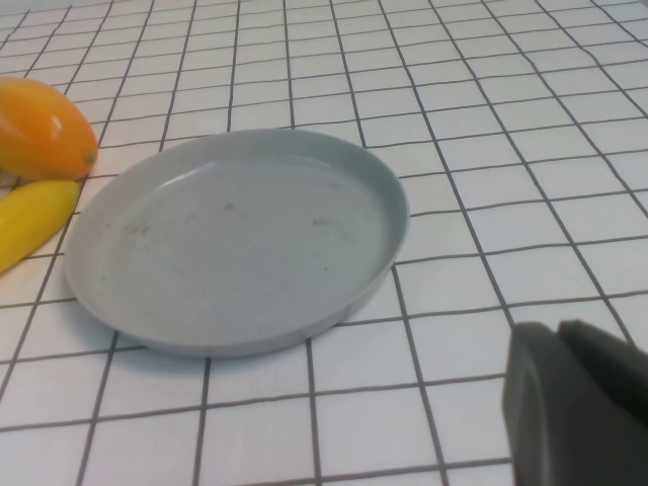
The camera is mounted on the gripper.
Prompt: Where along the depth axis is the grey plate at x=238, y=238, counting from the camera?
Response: 14.2 in

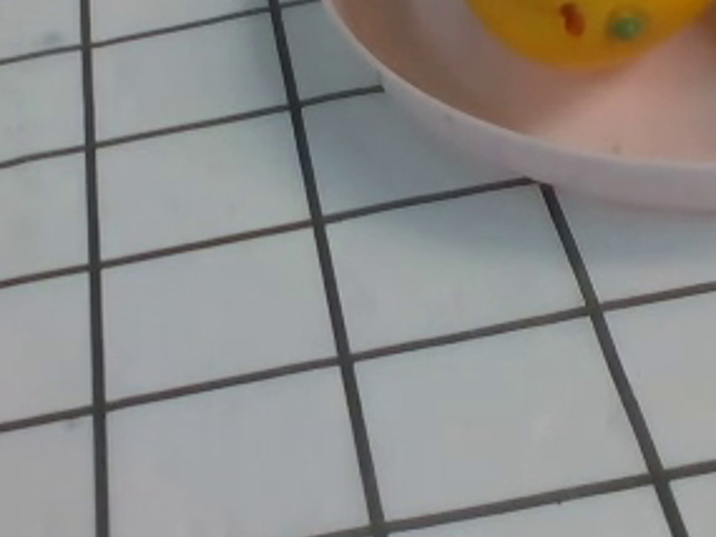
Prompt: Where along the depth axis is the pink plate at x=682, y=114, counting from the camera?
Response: 13.2 in

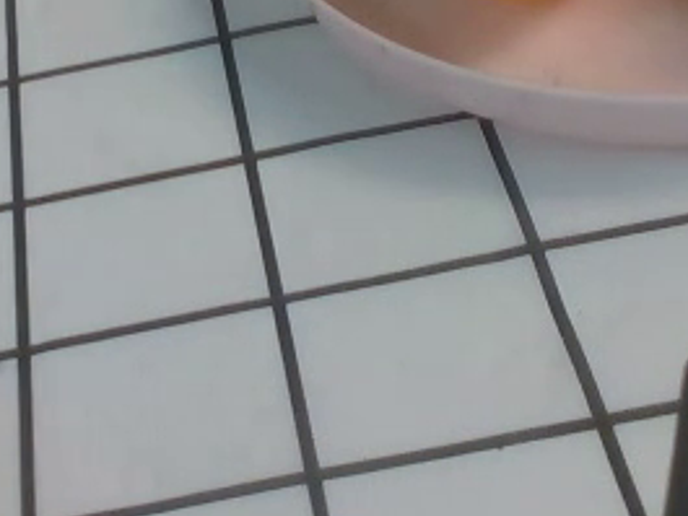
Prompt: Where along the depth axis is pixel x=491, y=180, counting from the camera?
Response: 12.4 in

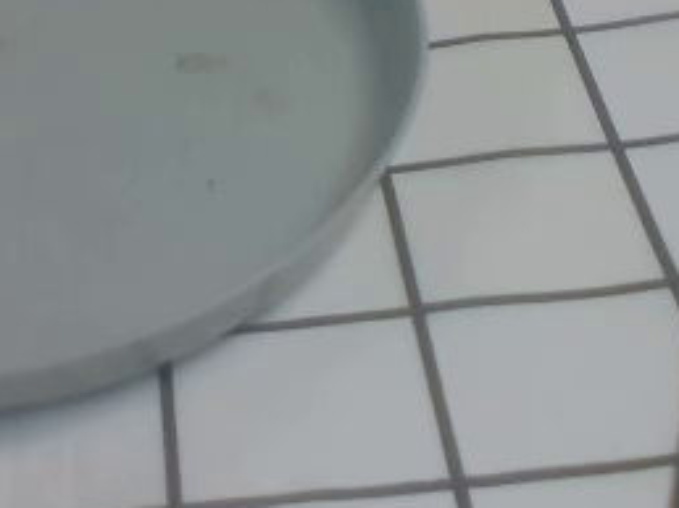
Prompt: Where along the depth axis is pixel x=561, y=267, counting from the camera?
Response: 12.5 in

